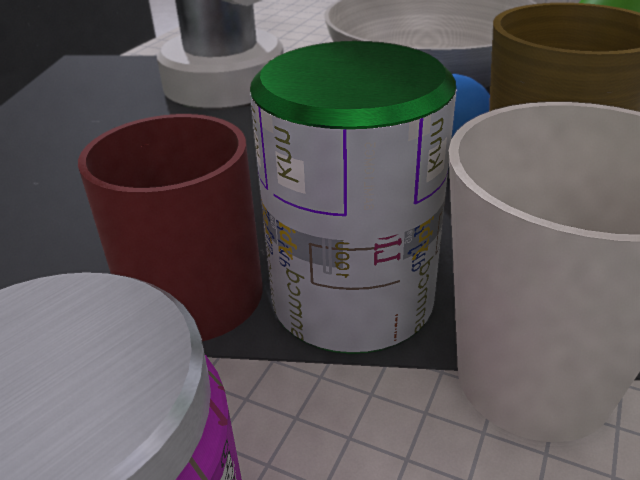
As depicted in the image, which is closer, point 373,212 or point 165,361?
point 165,361

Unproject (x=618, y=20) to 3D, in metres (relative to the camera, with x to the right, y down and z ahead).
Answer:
(0.128, -0.094, 0.259)

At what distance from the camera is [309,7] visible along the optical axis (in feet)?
2.24

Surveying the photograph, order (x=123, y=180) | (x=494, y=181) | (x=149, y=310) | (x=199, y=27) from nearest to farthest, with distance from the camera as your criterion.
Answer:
(x=149, y=310) → (x=494, y=181) → (x=123, y=180) → (x=199, y=27)

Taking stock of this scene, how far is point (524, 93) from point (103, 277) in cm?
17.6

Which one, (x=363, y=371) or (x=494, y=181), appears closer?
(x=494, y=181)

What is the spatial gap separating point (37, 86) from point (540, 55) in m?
0.43

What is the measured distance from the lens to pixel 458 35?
0.52 m

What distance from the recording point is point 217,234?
23.8 centimetres

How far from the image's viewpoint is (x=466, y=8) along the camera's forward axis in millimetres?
521

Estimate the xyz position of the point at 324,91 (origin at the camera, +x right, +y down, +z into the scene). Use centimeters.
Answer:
(0.2, -5.0, 20.2)

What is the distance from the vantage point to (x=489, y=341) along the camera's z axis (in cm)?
19.9

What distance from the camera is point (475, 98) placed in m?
0.34

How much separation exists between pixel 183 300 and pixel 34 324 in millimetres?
121

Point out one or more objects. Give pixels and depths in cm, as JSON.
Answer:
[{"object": "can", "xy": [353, 189], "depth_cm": 20.3}, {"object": "cup", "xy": [542, 275], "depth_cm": 16.6}]

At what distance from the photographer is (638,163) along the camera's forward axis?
211 mm

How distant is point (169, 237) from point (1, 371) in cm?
11.5

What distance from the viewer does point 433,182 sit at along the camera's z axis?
0.22m
